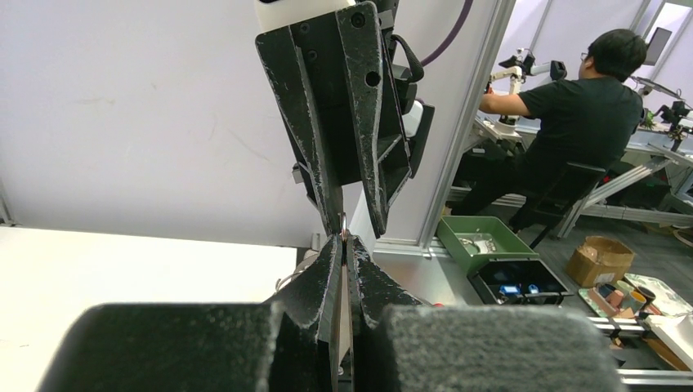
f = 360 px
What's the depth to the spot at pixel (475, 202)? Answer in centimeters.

around 229.9 centimeters

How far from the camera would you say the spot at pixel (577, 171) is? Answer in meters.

around 1.649 meters

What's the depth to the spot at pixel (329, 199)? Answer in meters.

around 0.175 meters

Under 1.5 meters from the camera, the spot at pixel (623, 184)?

no

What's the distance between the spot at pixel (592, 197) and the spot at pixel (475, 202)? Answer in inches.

around 43.3 inches

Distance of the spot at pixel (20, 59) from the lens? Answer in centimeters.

around 64.7 centimeters

